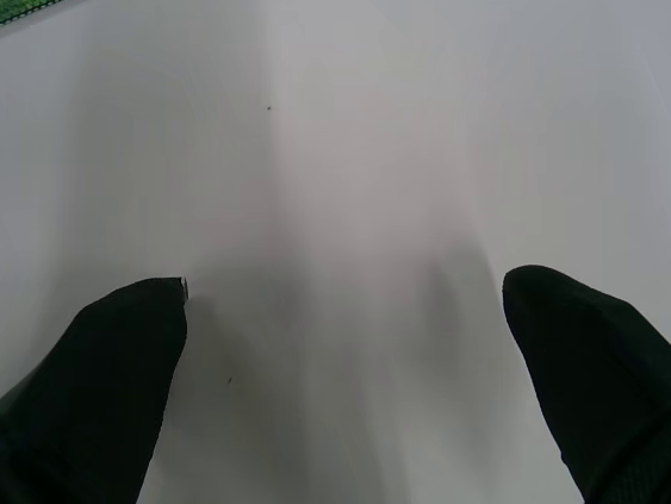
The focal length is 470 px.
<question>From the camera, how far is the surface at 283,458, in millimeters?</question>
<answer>Approximately 102 mm.</answer>
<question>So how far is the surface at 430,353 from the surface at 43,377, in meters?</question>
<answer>Approximately 0.082 m.</answer>
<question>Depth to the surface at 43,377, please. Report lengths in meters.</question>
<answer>Approximately 0.061 m.</answer>
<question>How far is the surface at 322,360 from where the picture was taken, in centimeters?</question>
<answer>Approximately 11.1 cm.</answer>
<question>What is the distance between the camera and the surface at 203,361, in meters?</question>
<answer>Approximately 0.106 m.</answer>
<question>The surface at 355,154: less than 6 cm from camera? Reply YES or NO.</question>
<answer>NO.</answer>
